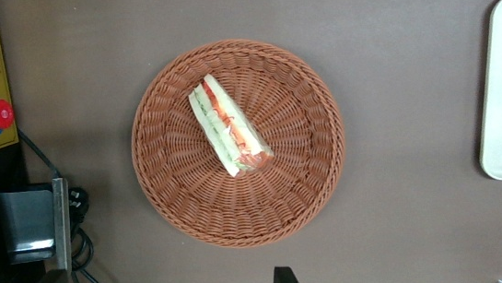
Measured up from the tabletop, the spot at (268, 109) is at 1.9 cm.
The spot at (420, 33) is 0.0 cm above the tabletop.
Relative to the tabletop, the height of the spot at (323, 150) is 3.7 cm.
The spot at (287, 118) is 1.7 cm above the tabletop.
